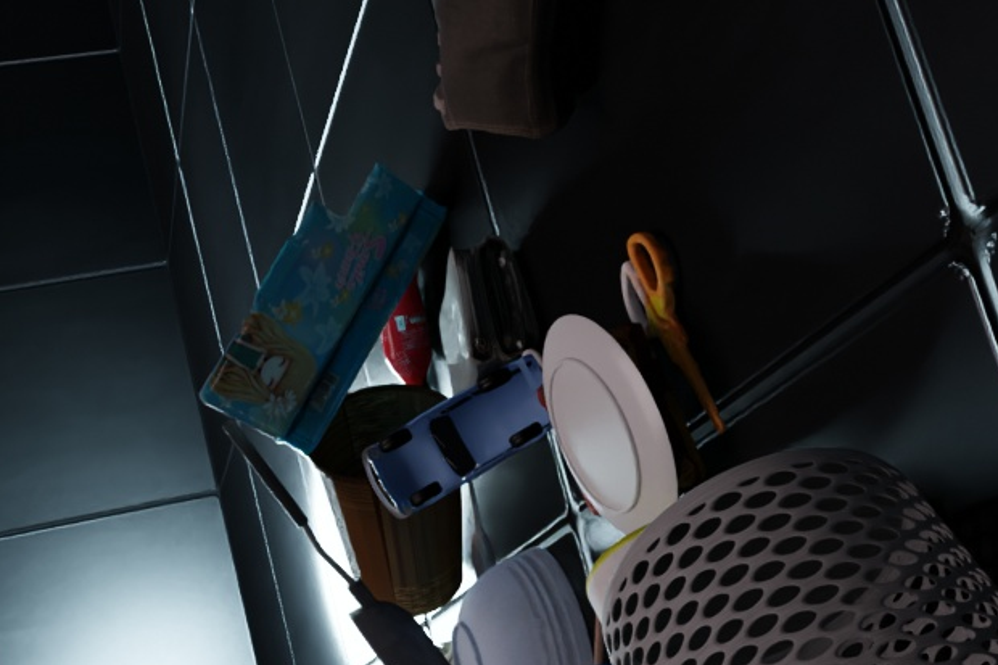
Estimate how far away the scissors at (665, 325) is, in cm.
80.0
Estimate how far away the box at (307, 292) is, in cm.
115.9
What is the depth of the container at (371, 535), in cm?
126.4
